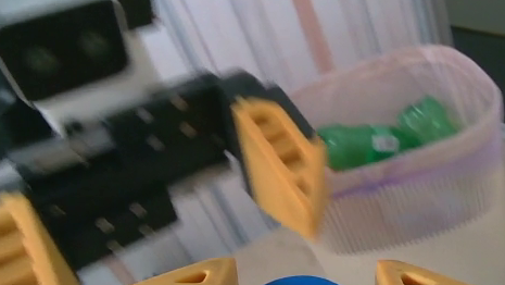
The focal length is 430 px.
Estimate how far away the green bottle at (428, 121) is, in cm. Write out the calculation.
Real size ≈ 5.4 cm
Edges: (409, 133), (446, 111)
Apparent size = sqrt((446 - 409)^2 + (133 - 111)^2) = 43 px
Depth = focal length * real size / apparent size = 430 * 5.4 / 43 = 54.0 cm
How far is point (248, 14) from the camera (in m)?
0.751
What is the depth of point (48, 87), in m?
0.157
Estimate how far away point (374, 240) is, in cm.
41.4
